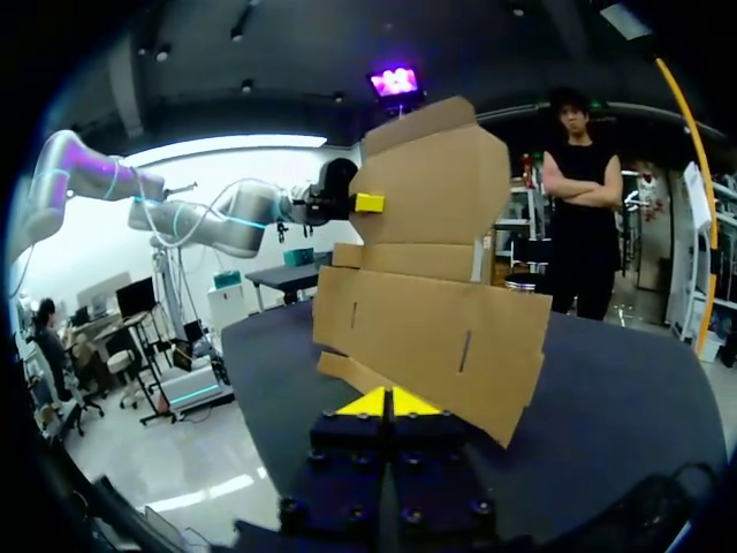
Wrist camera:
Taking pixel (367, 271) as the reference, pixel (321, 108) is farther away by 97.2in.
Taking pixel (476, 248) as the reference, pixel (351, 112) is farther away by 112.8in.
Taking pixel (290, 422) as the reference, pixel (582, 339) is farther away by 4.2in.
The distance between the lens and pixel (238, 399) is 12.4in.
